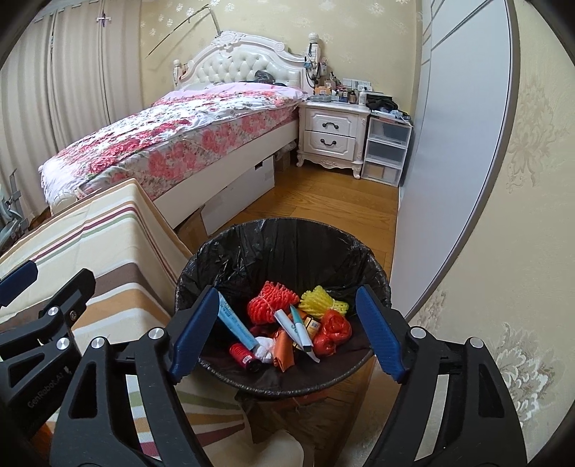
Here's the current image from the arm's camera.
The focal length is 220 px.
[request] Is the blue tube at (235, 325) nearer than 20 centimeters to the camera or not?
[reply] no
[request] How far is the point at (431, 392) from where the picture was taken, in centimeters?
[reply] approx. 4.1 centimeters
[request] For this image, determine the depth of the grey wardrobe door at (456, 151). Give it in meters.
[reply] approx. 0.388 meters
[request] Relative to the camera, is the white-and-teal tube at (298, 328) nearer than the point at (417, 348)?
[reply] no
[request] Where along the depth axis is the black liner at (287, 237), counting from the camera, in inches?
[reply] approx. 14.1 inches
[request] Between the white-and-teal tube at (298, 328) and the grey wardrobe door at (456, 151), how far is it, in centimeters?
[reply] approx. 51.3 centimeters
